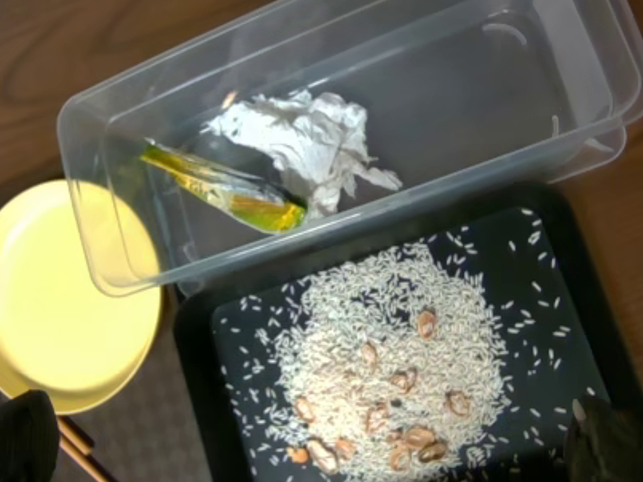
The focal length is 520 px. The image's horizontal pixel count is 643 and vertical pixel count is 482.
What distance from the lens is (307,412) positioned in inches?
14.55

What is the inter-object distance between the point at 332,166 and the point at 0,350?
1.056 feet

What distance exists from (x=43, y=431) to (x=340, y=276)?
0.291m

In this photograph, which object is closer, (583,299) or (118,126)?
(583,299)

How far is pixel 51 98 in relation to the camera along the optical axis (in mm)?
448

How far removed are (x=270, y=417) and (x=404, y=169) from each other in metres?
0.204

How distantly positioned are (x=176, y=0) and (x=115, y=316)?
266mm

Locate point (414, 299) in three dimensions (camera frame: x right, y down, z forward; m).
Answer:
(0.064, 0.040, 0.359)

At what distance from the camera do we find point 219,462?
36.7 cm

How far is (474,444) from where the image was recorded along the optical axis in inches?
13.44

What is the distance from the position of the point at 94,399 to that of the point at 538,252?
34.3 cm

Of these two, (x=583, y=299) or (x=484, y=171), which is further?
(x=583, y=299)

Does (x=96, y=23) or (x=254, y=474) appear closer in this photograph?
(x=254, y=474)

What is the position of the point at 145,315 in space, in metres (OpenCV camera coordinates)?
(-0.138, 0.058, 0.401)

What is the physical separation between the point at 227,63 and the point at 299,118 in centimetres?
6.1

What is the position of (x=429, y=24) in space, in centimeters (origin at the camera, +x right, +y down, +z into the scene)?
(7.5, -15.1, 36.5)

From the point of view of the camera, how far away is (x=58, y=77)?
44.9 centimetres

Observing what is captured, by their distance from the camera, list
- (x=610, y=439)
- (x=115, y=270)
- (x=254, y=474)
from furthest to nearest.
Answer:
(x=254, y=474) → (x=115, y=270) → (x=610, y=439)

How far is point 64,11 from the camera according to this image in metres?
0.454

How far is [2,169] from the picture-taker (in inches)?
17.82

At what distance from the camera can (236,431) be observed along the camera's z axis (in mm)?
382

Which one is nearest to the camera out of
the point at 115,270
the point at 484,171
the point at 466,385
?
the point at 484,171

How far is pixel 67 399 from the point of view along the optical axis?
407mm
